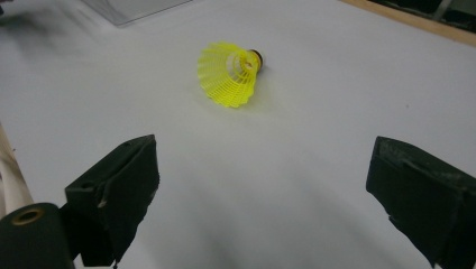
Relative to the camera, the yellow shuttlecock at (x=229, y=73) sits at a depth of 0.26m.
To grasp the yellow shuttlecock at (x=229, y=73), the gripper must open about 0.06m.
